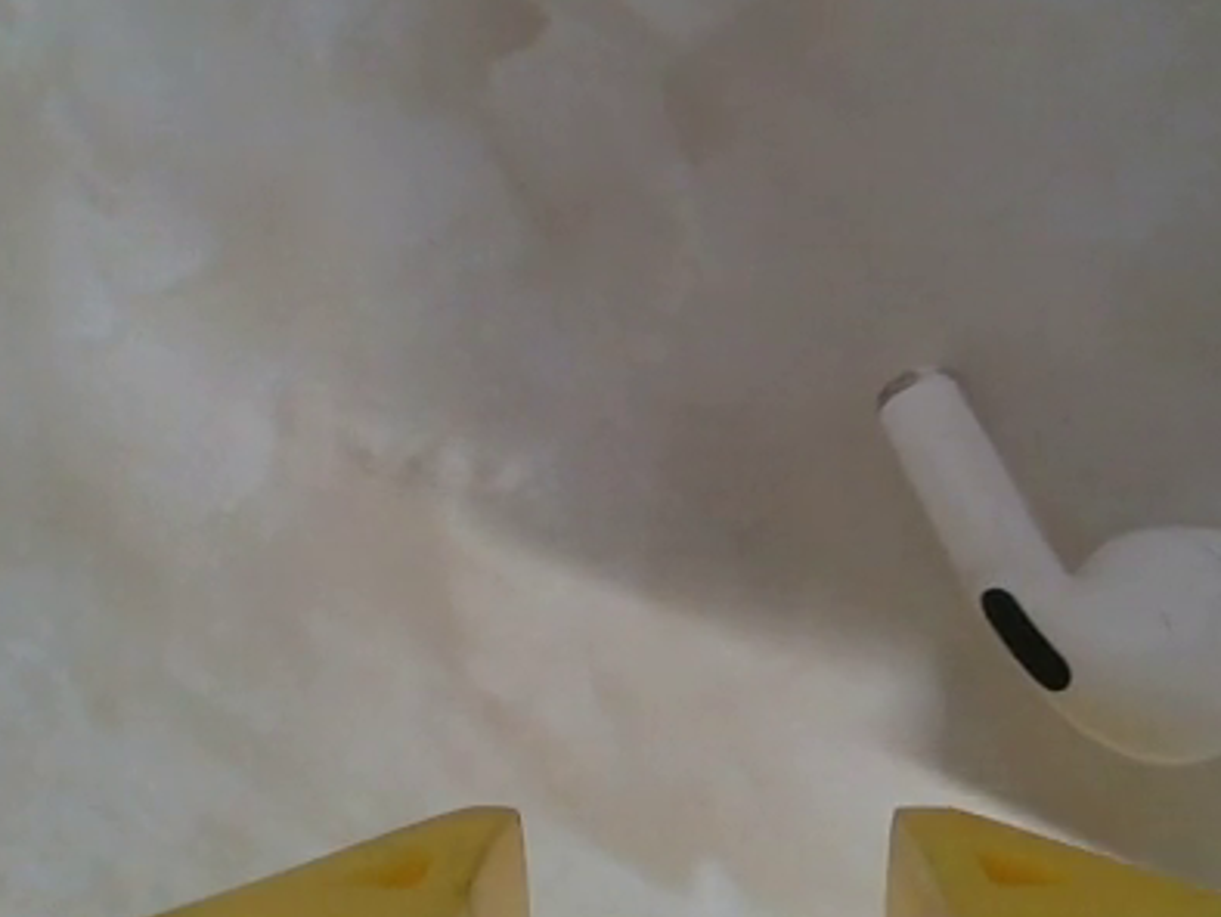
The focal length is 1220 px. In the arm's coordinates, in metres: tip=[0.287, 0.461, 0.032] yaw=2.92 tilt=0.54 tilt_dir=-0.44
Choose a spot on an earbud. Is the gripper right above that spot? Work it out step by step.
Earbud: at (1166, 649)
Spot straight below the gripper: (814, 742)
Error right in the picture ≈ 0.029 m
Error up in the picture ≈ 0.021 m
Picture right, in the arm's axes = (cos(yaw), sin(yaw)) = (cos(2.92), sin(2.92)) = (-0.976, 0.220)
Picture up, in the arm's axes = (-sin(yaw), cos(yaw)) = (-0.220, -0.976)
Move = error right * picture right + error up * picture up = 0.029 * (-0.976, 0.220) + 0.021 * (-0.220, -0.976) = (-0.033, -0.014) m
Goal = tip + move = (0.287, 0.461) + (-0.033, -0.014) = (0.254, 0.447) m
Distance to move = sqrt((-0.033)^2 + (-0.014)^2) = 0.036 m
Lined up (within 0.02 m)? 0.036 >= 0.02, so no
